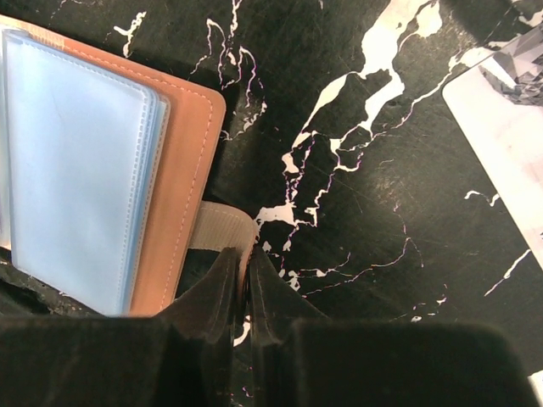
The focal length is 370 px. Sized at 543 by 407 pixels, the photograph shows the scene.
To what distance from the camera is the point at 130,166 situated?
12.0 centimetres

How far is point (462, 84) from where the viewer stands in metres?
0.114

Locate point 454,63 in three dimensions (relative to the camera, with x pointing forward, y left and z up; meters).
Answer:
(0.112, -0.054, 0.042)

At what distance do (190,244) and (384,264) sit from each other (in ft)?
0.252

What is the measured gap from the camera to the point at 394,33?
0.363 feet

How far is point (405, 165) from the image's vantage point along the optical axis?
0.128 meters

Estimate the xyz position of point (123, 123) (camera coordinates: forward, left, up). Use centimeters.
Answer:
(11.4, 4.7, 2.6)

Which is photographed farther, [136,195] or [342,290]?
[342,290]

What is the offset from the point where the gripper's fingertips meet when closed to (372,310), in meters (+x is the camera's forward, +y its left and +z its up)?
(0.008, -0.054, -0.024)

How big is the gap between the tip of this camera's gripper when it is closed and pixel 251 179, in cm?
3.2

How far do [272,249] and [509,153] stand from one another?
8.7cm

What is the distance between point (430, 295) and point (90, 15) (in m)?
0.161

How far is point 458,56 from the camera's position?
0.111 meters

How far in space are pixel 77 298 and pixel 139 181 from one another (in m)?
0.069

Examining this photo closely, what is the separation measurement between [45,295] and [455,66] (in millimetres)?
220

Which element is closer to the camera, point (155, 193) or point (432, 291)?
point (155, 193)

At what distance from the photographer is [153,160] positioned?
12.0 centimetres

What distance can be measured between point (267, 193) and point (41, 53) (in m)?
0.088

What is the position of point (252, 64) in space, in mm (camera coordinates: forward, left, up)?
(119, 6, 45)

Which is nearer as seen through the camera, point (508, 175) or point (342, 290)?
point (508, 175)

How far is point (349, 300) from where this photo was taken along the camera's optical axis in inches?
6.13

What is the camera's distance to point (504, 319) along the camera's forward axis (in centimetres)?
15.0

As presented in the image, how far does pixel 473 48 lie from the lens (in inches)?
4.34

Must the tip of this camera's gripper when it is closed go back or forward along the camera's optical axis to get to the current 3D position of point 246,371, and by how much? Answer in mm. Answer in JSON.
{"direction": "forward", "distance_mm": 35}

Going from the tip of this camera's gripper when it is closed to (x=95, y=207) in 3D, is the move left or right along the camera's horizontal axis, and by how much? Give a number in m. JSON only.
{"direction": "left", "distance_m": 0.052}
